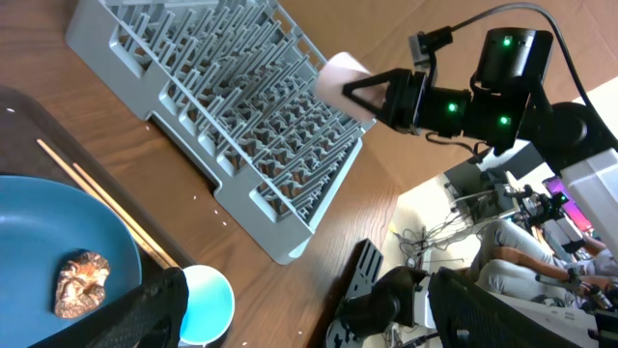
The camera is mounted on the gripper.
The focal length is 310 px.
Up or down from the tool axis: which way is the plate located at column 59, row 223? down
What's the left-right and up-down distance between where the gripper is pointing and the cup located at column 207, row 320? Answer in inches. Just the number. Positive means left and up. (+4.5, -8.8)
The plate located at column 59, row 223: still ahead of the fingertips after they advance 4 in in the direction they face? yes
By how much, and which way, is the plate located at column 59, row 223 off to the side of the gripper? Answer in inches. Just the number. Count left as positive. +10.4
